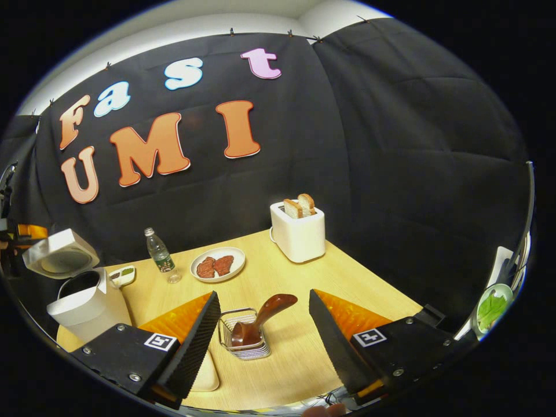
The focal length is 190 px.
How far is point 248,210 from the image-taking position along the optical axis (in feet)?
2.831

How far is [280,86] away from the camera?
73.6cm

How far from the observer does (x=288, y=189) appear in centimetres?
90.3

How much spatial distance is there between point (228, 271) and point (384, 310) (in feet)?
1.518

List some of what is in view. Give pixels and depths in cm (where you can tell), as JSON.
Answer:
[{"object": "wooden table", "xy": [294, 278], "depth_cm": 49.0}, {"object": "wooden spoon", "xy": [262, 319], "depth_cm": 22.5}, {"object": "wire chopstick holder", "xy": [254, 353]}, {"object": "white rice cooker", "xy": [83, 304]}]

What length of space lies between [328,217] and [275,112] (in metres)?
0.674

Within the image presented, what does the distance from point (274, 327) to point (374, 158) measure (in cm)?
83.5

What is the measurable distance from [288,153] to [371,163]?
40.2 cm

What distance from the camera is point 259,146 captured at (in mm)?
798

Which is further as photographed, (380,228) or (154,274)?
(380,228)

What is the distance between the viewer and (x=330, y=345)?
0.080 metres

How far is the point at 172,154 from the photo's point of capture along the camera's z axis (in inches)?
26.53

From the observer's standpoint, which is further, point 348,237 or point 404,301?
point 348,237

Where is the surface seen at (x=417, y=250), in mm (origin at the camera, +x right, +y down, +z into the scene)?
(625, 203, 636)

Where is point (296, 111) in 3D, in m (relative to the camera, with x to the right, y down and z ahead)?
(0.103, -0.538, 0.798)

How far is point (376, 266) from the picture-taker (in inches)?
34.19

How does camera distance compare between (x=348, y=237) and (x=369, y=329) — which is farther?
(x=348, y=237)

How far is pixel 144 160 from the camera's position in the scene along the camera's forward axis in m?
0.630
